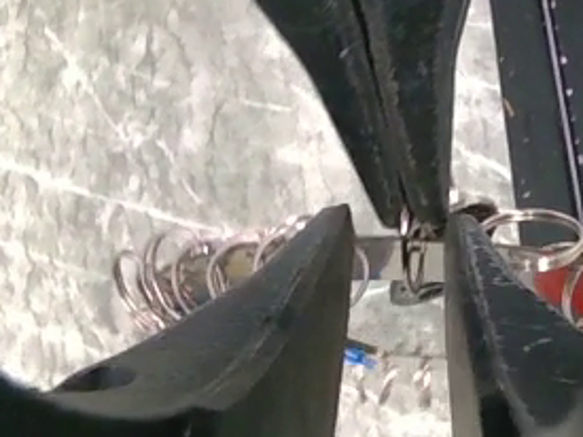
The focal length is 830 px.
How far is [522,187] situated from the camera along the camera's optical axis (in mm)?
437

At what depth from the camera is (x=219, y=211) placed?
45.9cm

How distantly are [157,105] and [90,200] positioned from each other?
6.4 cm

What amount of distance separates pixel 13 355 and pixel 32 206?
0.258ft

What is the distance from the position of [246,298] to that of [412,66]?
39 mm

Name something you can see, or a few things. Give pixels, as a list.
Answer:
- red key [581,293]

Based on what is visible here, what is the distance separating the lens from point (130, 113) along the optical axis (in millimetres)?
485

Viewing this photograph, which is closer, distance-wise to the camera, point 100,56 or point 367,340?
point 367,340

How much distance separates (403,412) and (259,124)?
0.175 metres

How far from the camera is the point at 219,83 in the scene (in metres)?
0.483

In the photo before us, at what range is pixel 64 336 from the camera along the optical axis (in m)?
0.451

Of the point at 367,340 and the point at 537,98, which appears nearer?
the point at 367,340

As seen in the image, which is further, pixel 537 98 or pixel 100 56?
pixel 100 56

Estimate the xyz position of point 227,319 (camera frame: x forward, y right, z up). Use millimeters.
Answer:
(100, -7, -11)

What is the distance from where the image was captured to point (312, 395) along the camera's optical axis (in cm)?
12.0

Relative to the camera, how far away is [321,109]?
1.536 feet

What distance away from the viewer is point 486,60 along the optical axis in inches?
18.21

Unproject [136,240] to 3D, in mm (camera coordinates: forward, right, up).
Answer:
(461, -79, -10)
